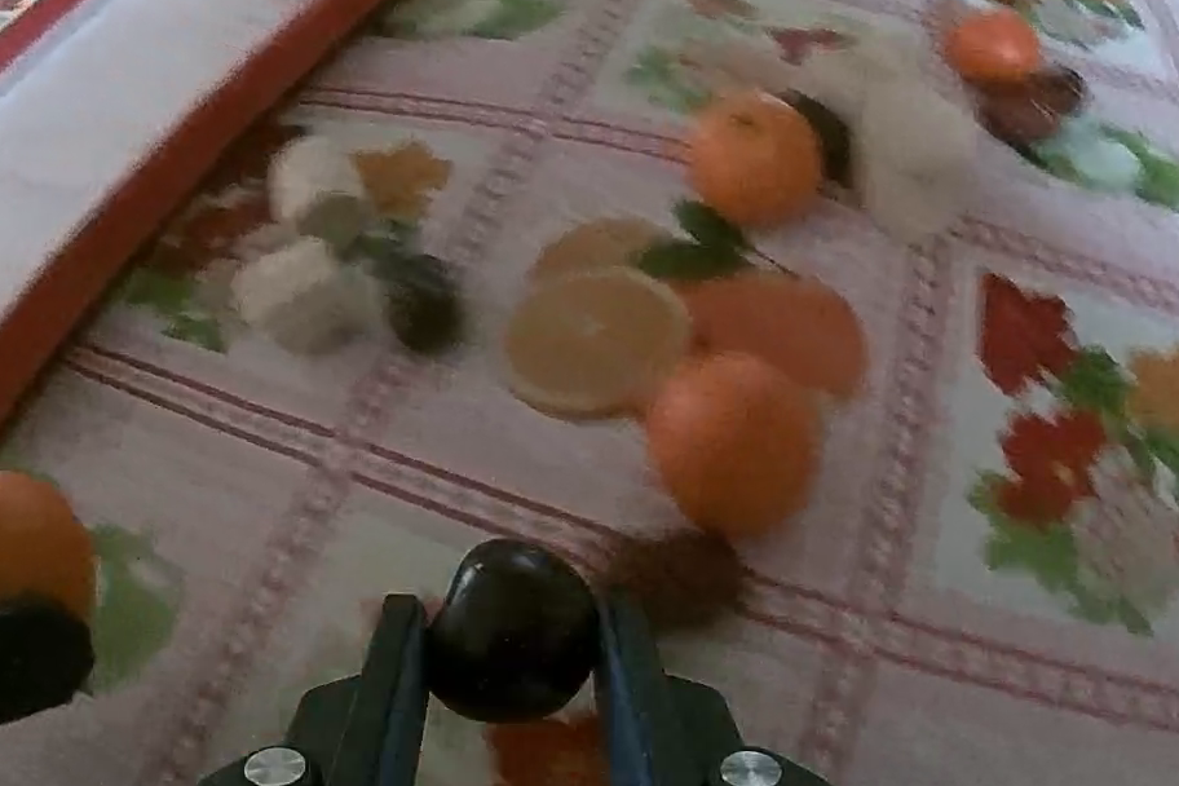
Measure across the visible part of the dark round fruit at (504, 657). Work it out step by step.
True size ~ 2.8 cm
Edge pixels: (473, 719), (558, 555)
Size in the image = sqrt((558 - 473)**2 + (719 - 555)**2) = 185 px
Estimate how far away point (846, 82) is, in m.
0.199
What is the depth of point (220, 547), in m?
0.177
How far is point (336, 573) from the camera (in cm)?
17.0
